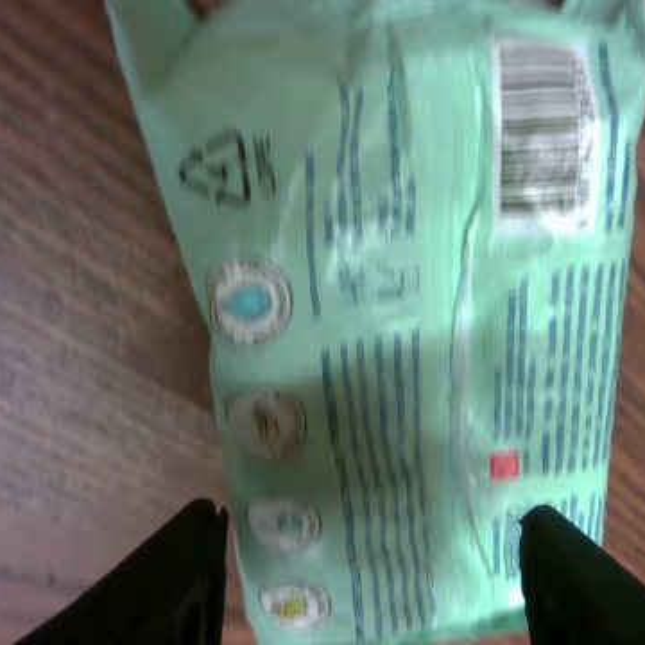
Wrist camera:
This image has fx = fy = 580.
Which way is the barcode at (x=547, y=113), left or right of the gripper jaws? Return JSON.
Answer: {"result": "right"}
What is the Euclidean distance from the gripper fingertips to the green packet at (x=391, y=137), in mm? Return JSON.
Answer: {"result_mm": 62}
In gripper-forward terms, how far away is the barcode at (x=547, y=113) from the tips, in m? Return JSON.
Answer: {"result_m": 0.015}
